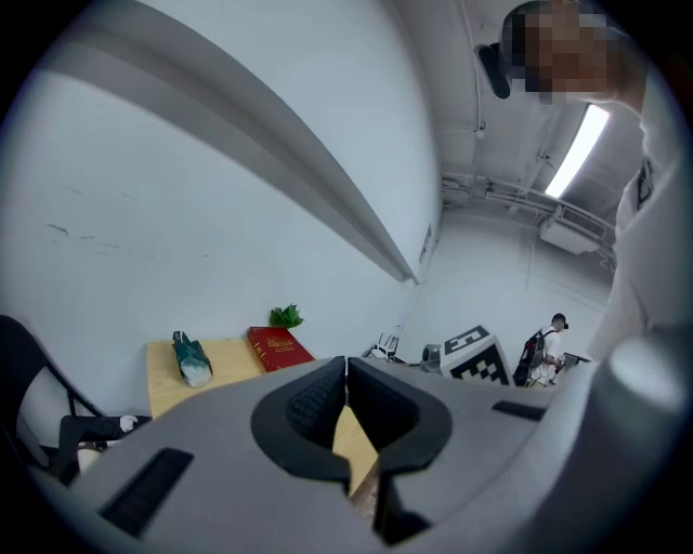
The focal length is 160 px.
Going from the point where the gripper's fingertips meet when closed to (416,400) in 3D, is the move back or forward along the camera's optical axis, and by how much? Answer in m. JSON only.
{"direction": "back", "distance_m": 0.053}

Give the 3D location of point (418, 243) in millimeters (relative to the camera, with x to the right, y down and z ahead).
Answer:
(850, -393, 1820)

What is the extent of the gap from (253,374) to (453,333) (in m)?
2.798

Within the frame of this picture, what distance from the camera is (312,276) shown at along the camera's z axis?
32.78 inches

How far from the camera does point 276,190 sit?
1.752 feet

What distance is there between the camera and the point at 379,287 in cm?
164.8

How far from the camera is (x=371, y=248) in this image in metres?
1.261

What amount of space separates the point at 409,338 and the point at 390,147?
2682 millimetres

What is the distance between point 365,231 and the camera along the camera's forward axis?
3.583ft

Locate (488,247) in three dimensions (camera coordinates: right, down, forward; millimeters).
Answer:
(2528, -534, 2345)

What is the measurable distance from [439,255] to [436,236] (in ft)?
1.206

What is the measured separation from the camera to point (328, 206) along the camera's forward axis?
76.2 centimetres

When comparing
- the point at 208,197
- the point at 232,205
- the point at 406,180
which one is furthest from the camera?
the point at 406,180

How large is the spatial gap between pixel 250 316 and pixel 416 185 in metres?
1.516

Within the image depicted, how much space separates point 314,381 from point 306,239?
0.711 m

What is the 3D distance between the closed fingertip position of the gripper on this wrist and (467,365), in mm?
108

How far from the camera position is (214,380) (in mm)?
333

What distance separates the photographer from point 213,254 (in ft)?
1.423

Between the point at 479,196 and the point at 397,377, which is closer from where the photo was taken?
the point at 397,377

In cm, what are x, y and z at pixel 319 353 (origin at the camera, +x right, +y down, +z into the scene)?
(-19.3, 55.5, 111.7)

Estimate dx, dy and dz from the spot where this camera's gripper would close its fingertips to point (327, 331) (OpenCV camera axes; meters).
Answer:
(-0.141, 0.331, 1.001)

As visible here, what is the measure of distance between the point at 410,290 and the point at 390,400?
2884mm

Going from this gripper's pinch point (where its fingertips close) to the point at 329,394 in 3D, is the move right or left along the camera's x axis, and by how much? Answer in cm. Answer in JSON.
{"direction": "left", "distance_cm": 1.8}

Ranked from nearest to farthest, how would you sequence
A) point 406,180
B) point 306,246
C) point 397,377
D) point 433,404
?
1. point 433,404
2. point 397,377
3. point 306,246
4. point 406,180

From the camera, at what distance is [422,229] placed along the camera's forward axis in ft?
6.037

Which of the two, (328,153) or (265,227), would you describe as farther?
(265,227)

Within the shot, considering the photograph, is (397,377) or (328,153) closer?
(397,377)
